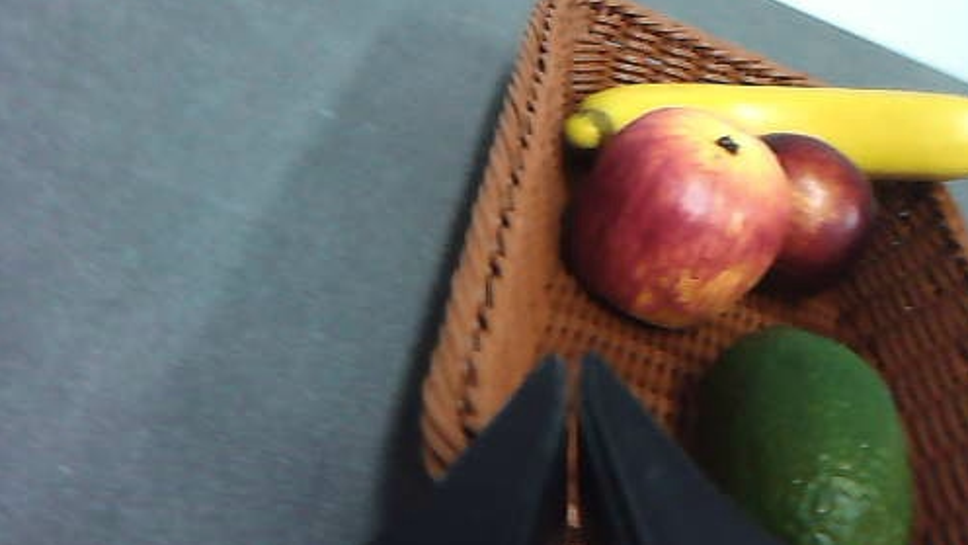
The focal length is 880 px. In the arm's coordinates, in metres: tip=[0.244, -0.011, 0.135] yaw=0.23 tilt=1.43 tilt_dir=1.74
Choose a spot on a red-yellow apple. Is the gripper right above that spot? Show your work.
Red-yellow apple: at (678, 215)
Where the gripper would land: below the image
Gap right in the image ~ 0.053 m
Gap up in the image ~ 0.141 m
Image right, in the arm's axes = (cos(yaw), sin(yaw)) = (cos(0.23), sin(0.23)) = (0.974, 0.228)
Image up, in the arm's axes = (-sin(yaw), cos(yaw)) = (-0.228, 0.974)
Move = gap right * image right + gap up * image up = 0.053 * (0.974, 0.228) + 0.141 * (-0.228, 0.974) = (0.019, 0.149) m
Goal = tip + move = (0.244, -0.011) + (0.019, 0.149) = (0.263, 0.138) m
Distance to move = sqrt(0.019**2 + 0.149**2) = 0.150 m
Lined up (within 0.02 m)? 0.150 >= 0.02, so no
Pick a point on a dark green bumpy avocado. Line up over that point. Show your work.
Dark green bumpy avocado: at (803, 456)
Where the gripper would land: below the image
Gap right in the image ~ 0.087 m
Gap up in the image ~ 0.067 m
Image right, in the arm's axes = (cos(yaw), sin(yaw)) = (cos(0.23), sin(0.23)) = (0.974, 0.228)
Image up, in the arm's axes = (-sin(yaw), cos(yaw)) = (-0.228, 0.974)
Move = gap right * image right + gap up * image up = 0.087 * (0.974, 0.228) + 0.067 * (-0.228, 0.974) = (0.069, 0.085) m
Goal = tip + move = (0.244, -0.011) + (0.069, 0.085) = (0.313, 0.074) m
Distance to move = sqrt(0.069**2 + 0.085**2) = 0.109 m
Lined up before moving (within 0.02 m)? 0.109 >= 0.02, so no
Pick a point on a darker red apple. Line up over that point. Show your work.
Darker red apple: at (822, 208)
Where the gripper would land: below the image
Gap right in the image ~ 0.117 m
Gap up in the image ~ 0.185 m
Image right, in the arm's axes = (cos(yaw), sin(yaw)) = (cos(0.23), sin(0.23)) = (0.974, 0.228)
Image up, in the arm's axes = (-sin(yaw), cos(yaw)) = (-0.228, 0.974)
Move = gap right * image right + gap up * image up = 0.117 * (0.974, 0.228) + 0.185 * (-0.228, 0.974) = (0.072, 0.207) m
Goal = tip + move = (0.244, -0.011) + (0.072, 0.207) = (0.316, 0.196) m
Distance to move = sqrt(0.072**2 + 0.207**2) = 0.219 m
Lined up before moving (within 0.02 m)? 0.219 >= 0.02, so no
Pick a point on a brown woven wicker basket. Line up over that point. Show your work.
Brown woven wicker basket: at (500, 266)
Where the gripper would land: below the image
Gap right in the image ~ -0.001 m
Gap up in the image ~ 0.089 m
Image right, in the arm's axes = (cos(yaw), sin(yaw)) = (cos(0.23), sin(0.23)) = (0.974, 0.228)
Image up, in the arm's axes = (-sin(yaw), cos(yaw)) = (-0.228, 0.974)
Move = gap right * image right + gap up * image up = -0.001 * (0.974, 0.228) + 0.089 * (-0.228, 0.974) = (-0.021, 0.086) m
Goal = tip + move = (0.244, -0.011) + (-0.021, 0.086) = (0.223, 0.075) m
Distance to move = sqrt((-0.021)**2 + 0.086**2) = 0.089 m
Lined up before moving (within 0.02 m)? 0.089 >= 0.02, so no
